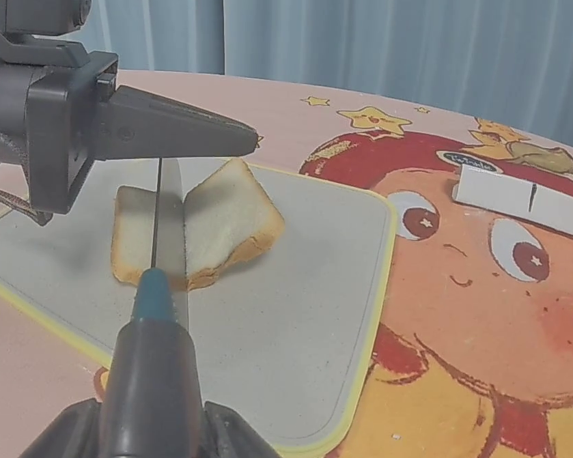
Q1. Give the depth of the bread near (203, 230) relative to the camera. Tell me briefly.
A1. Approximately 19.0 centimetres.

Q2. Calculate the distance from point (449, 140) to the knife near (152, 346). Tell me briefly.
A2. 39.7 centimetres or so.

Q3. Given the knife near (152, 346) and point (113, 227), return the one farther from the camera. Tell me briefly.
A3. Point (113, 227).

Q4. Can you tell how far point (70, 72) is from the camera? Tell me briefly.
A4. I'd estimate 10.9 centimetres.

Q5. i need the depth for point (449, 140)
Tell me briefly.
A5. The depth is 39.0 centimetres.

